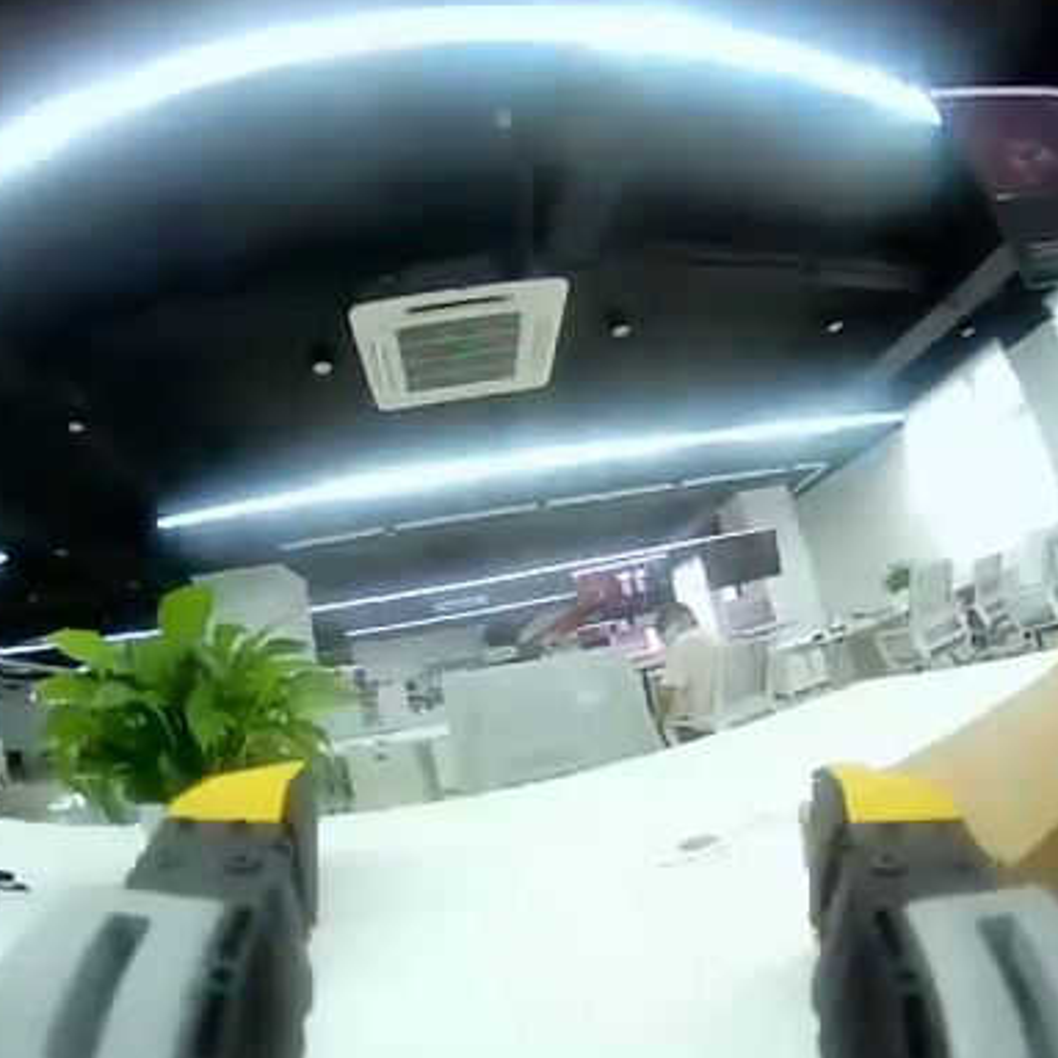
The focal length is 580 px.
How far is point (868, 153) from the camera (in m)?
2.031
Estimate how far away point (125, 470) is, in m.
2.863
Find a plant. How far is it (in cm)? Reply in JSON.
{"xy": [200, 700], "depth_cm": 41.1}
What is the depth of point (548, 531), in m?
5.568
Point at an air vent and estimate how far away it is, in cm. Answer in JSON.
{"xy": [476, 341], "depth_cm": 259.4}
